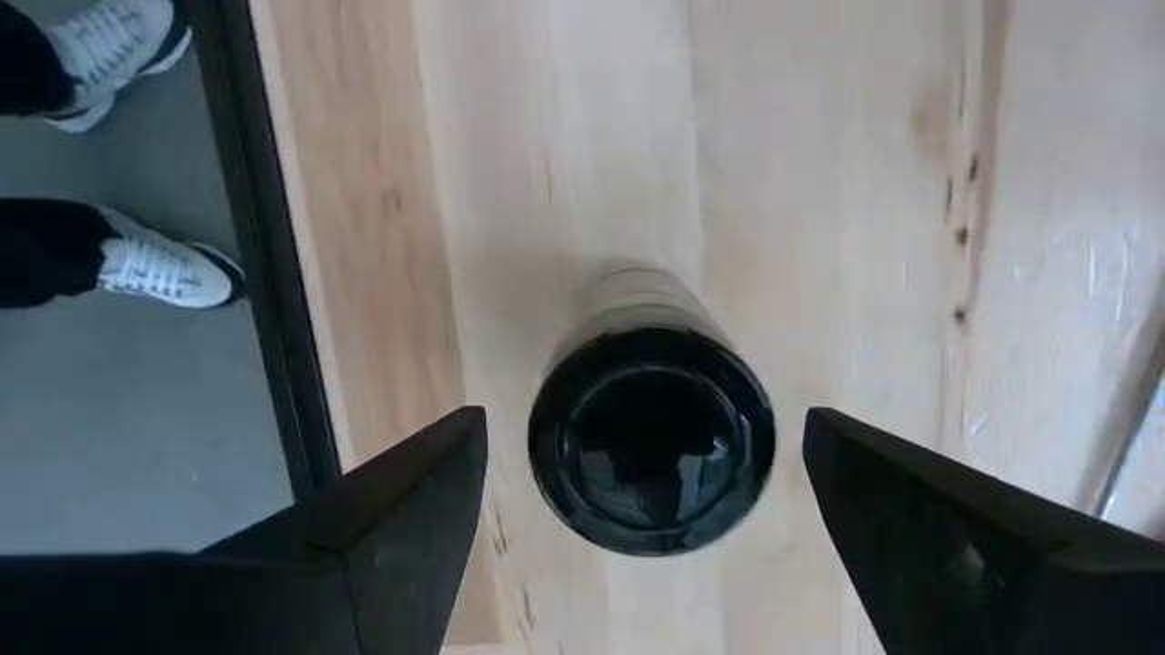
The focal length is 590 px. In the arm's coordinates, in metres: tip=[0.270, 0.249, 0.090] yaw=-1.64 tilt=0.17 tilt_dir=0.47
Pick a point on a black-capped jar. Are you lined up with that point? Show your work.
Black-capped jar: at (650, 437)
Spot straight below the gripper: (650, 430)
Error right in the image ≈ 0.000 m
Error up in the image ≈ 0.002 m
Image right, in the arm's axes = (cos(yaw), sin(yaw)) = (cos(-1.64), sin(-1.64)) = (-0.069, -0.998)
Image up, in the arm's axes = (-sin(yaw), cos(yaw)) = (0.998, -0.069)
Move = error right × image right + error up × image up = 0.000 × (-0.069, -0.998) + 0.002 × (0.998, -0.069) = (0.002, 0.000) m
Target = tip + move = (0.270, 0.249) + (0.002, 0.000) = (0.272, 0.249) m
Distance to move = √(0.002² + 0.000²) = 0.002 m
Lined up (within 0.02 m)? 0.002 < 0.02, so yes
